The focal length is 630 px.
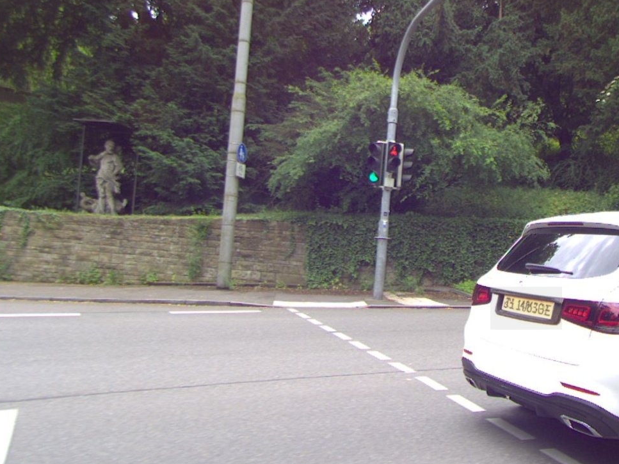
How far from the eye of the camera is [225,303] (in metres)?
11.5

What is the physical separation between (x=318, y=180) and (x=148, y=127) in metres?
5.08

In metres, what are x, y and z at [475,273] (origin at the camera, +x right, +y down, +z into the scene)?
(0.98, 0.24, 3.63)

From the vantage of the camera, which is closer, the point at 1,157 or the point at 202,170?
the point at 202,170

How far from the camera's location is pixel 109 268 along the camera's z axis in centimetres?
1529

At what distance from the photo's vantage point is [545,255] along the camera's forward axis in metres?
3.43

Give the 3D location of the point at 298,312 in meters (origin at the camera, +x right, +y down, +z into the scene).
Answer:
(-0.16, 1.23, 10.06)

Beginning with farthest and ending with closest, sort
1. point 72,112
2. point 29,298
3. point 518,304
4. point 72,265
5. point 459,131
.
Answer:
1. point 72,112
2. point 72,265
3. point 459,131
4. point 29,298
5. point 518,304

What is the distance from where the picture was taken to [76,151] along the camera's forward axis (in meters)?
22.0

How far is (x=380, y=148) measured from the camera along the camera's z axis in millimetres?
12828

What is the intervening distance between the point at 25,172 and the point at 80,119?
2981mm

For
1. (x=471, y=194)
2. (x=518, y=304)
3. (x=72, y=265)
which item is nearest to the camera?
(x=518, y=304)

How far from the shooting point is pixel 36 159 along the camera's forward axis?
69.6ft

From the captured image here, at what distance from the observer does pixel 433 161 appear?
14436 mm

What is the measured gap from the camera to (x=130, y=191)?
65.2 feet

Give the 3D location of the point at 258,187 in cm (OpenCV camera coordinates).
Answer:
(-159, -136, 2020)

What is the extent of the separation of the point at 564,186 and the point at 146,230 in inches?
485

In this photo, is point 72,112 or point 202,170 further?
point 72,112

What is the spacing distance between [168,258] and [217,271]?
70.8 inches

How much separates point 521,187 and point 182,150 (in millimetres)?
9878

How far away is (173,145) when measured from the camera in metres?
18.2

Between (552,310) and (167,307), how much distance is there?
805cm
